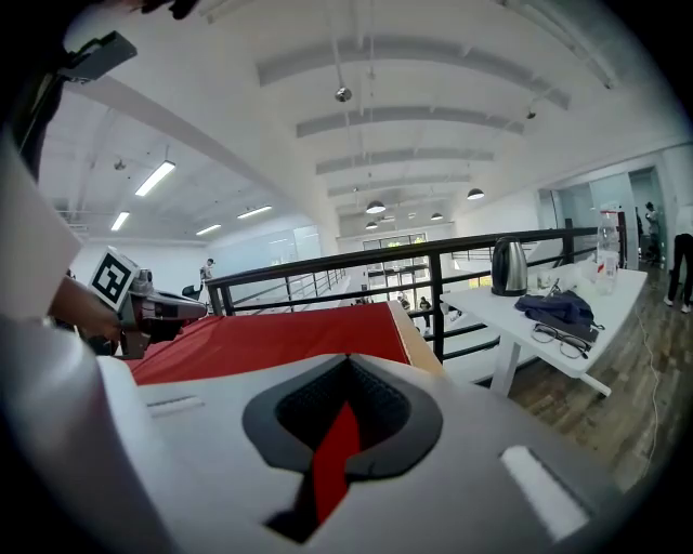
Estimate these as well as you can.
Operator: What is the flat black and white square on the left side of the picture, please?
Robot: A printed square marker
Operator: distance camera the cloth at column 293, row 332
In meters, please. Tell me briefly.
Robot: Maybe 0.59 metres.
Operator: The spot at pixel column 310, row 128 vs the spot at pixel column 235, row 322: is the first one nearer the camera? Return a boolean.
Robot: False
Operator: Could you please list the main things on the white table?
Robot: A kettle, a clear bottle, glasses and dark blue fabric
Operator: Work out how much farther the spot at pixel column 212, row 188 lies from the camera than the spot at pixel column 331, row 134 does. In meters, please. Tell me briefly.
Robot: 0.71 metres behind.
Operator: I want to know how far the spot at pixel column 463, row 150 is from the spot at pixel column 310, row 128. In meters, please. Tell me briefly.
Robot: About 4.29 metres, straight-line.
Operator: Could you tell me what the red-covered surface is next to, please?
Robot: A black railing
